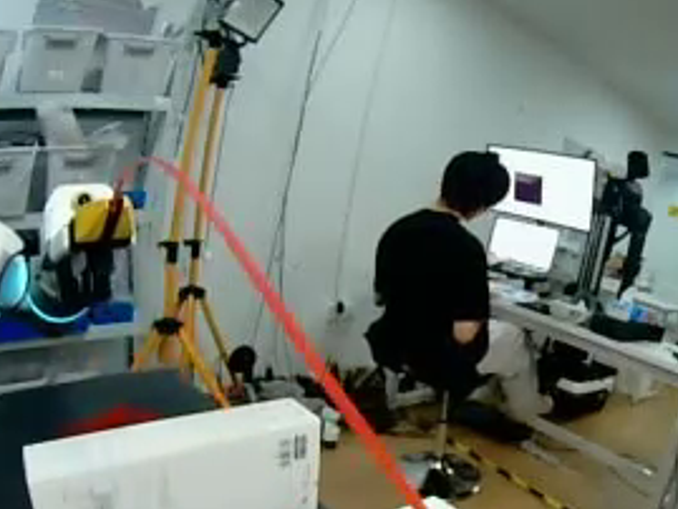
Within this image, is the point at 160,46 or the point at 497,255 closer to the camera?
the point at 160,46

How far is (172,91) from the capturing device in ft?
6.329

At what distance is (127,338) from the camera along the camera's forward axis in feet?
7.829

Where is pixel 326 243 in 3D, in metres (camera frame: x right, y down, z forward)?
(-0.073, -0.066, 3.060)

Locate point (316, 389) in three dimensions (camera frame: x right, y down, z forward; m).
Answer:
(-0.129, 0.709, 2.788)

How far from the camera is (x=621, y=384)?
11.043 ft

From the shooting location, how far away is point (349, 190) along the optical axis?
3.091 m

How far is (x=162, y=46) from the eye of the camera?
73.11 inches

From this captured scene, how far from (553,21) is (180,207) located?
9.761 feet

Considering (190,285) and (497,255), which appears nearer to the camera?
(190,285)

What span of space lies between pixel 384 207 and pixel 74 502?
2989 mm

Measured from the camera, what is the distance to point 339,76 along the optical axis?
2910 millimetres

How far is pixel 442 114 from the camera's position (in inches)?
134.03

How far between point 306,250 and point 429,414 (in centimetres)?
113.1

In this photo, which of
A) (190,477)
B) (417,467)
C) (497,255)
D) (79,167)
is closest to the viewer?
(190,477)

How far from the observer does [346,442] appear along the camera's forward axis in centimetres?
231.3

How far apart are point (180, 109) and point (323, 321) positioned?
1604mm
